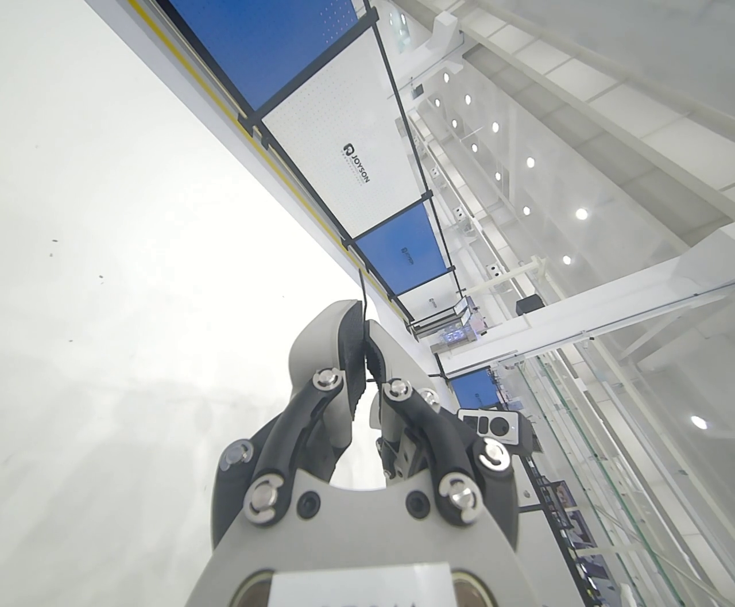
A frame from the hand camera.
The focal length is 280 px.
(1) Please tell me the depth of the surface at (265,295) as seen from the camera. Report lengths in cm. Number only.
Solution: 33.0
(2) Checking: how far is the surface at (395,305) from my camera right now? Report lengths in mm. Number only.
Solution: 3807
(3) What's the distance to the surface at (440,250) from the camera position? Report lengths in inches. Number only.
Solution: 119.9
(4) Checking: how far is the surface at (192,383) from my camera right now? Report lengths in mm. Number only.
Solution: 202
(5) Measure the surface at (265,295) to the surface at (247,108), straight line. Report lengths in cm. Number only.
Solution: 220.9
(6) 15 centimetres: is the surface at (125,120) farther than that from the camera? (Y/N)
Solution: Y
